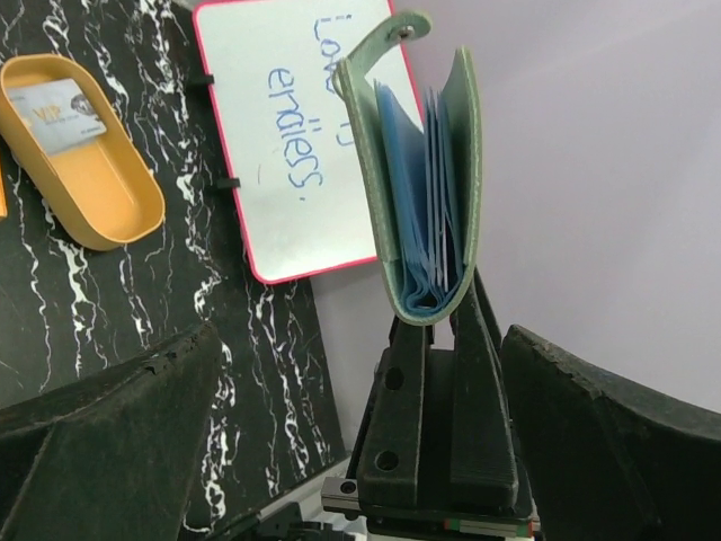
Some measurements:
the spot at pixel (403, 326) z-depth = 20.2 cm
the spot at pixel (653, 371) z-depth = 60.1 cm
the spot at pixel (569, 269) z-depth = 65.2 cm
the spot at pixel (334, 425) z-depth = 78.0 cm
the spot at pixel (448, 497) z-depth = 16.7 cm
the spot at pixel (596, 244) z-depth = 63.6 cm
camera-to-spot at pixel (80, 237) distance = 47.6 cm
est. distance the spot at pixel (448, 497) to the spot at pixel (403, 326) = 6.7 cm
